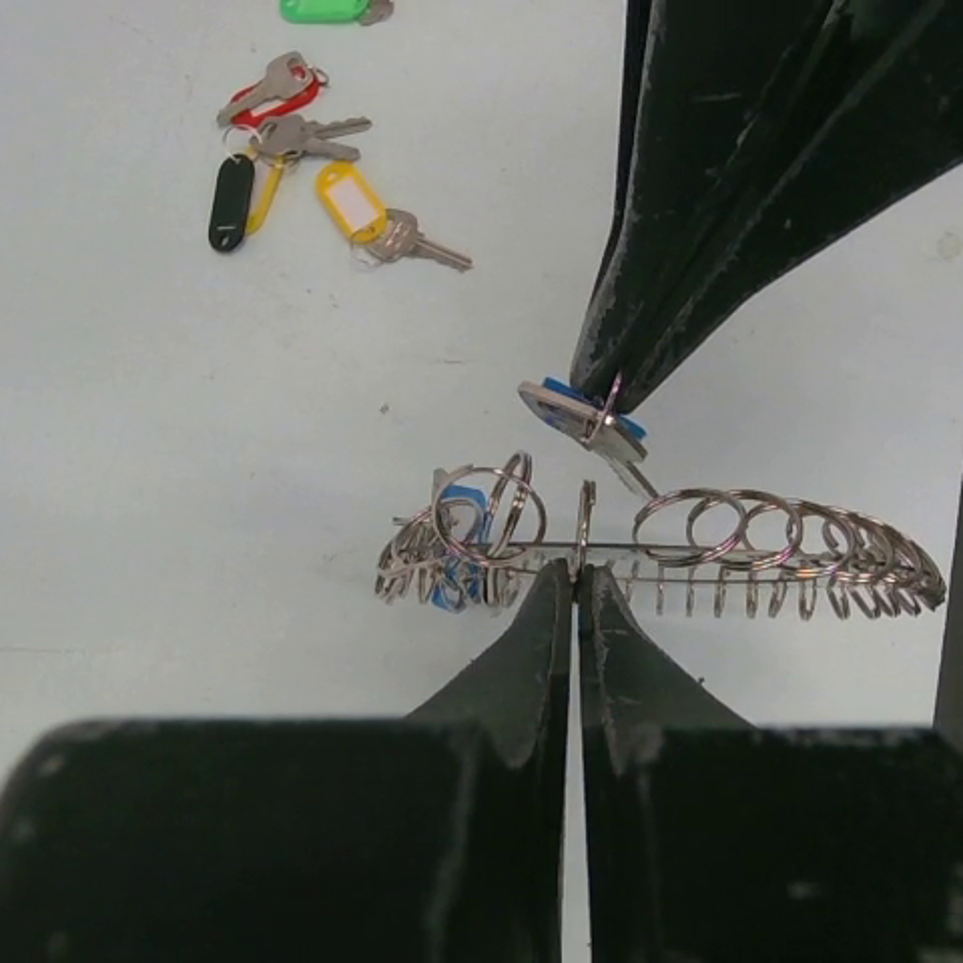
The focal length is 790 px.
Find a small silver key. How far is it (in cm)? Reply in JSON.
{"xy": [289, 75], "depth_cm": 38.7}
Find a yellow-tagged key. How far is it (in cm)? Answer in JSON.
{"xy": [352, 205], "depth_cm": 36.8}
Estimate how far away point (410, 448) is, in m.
0.345
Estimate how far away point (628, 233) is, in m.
0.104
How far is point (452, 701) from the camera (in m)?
0.086
